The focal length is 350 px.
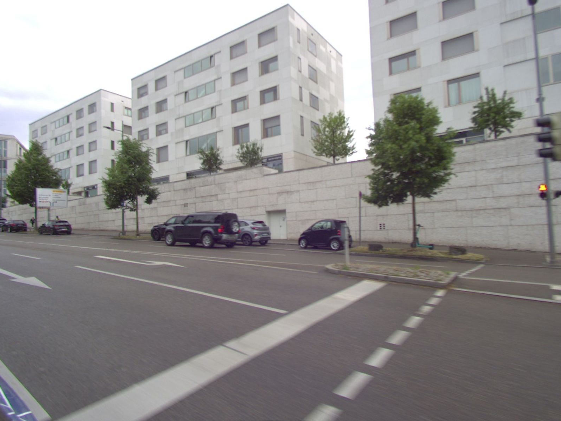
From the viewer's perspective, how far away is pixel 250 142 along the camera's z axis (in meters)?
35.9

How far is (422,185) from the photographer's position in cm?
1512

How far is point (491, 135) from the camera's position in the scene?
20.4 metres

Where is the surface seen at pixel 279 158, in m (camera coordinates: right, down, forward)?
(-0.14, -4.86, 33.81)

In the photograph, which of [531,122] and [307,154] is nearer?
[531,122]

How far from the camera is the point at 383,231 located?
23032 millimetres

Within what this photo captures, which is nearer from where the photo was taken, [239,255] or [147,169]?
[239,255]

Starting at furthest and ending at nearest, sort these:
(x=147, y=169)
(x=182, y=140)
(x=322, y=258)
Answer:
(x=182, y=140) > (x=147, y=169) > (x=322, y=258)

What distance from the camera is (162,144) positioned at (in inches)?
1730

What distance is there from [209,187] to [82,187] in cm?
3359

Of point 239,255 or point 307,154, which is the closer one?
point 239,255

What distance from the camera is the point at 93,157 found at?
2099 inches

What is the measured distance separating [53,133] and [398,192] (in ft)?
217

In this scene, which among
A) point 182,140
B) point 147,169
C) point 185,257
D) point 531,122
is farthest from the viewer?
point 182,140

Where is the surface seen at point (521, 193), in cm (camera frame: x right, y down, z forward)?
(1290, -87, 1900)

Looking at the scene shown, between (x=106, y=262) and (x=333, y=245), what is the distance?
10650 mm

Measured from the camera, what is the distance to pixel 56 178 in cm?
3967

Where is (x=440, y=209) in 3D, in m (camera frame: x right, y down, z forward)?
(9.57, -0.02, 21.20)

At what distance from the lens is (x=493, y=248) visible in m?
19.6

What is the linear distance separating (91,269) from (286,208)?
18.5m

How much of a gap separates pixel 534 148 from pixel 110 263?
2098 cm

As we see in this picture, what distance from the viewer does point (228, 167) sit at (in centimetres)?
3695

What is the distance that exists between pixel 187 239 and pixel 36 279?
10501 millimetres
